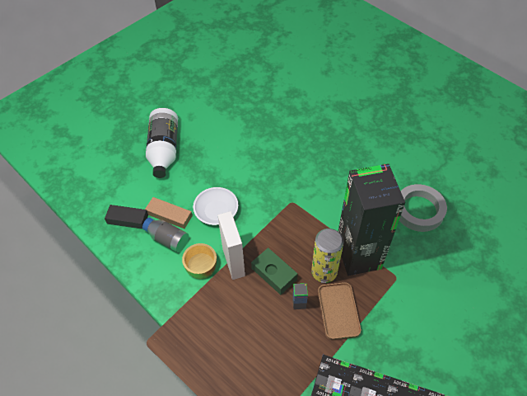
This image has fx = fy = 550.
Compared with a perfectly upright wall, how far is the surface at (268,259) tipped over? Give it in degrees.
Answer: 90°
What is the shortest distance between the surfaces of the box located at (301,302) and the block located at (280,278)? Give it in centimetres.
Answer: 2.1 cm
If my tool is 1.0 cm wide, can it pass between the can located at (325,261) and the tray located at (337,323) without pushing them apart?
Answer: No
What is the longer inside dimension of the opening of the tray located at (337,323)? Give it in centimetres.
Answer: 11.0 cm
